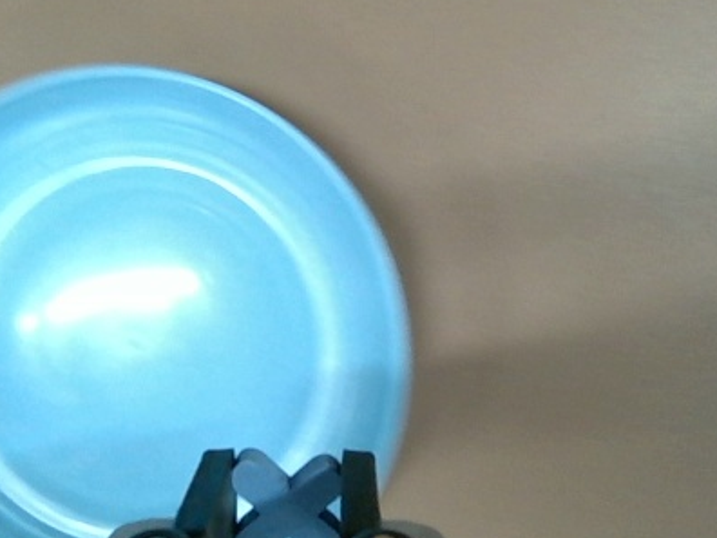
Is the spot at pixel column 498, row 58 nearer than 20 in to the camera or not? yes
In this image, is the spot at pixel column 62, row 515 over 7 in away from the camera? yes
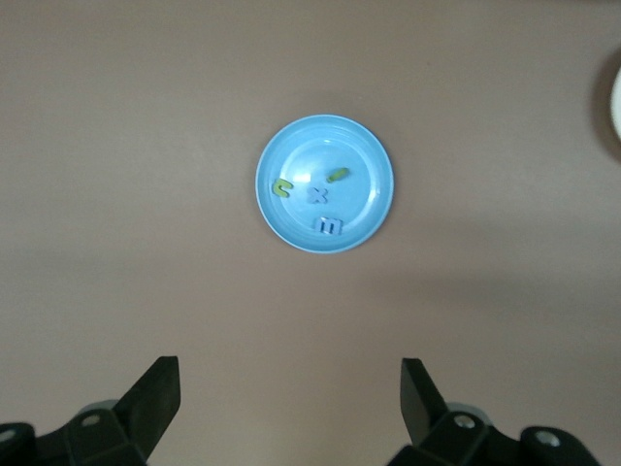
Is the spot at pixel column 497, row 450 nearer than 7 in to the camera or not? yes
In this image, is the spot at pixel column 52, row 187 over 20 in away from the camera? yes
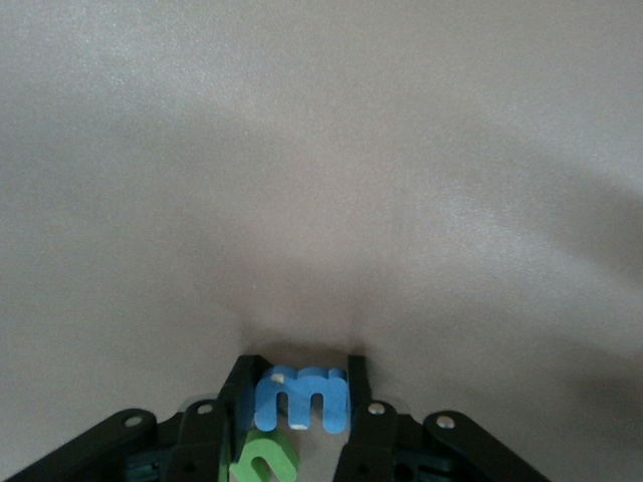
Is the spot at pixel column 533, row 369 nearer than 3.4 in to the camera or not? no
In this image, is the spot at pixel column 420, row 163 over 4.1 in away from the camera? yes
